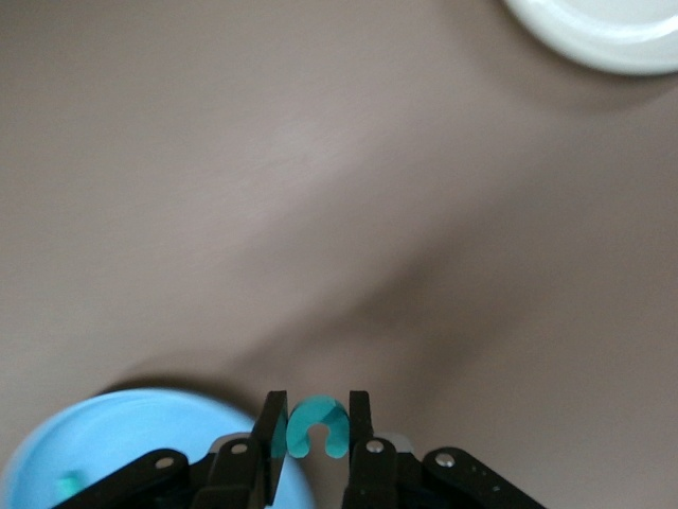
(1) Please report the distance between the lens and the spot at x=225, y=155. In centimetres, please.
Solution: The depth is 25.1 centimetres.
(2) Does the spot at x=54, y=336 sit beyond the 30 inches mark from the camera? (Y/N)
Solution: N
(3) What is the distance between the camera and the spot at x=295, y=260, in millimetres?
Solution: It's roughly 262 millimetres from the lens.
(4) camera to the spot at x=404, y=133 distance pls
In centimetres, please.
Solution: 24.9 centimetres or so.
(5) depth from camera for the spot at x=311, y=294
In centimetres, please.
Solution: It's about 26.6 centimetres away.
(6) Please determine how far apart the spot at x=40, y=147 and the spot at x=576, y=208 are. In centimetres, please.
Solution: Around 33.5 centimetres.
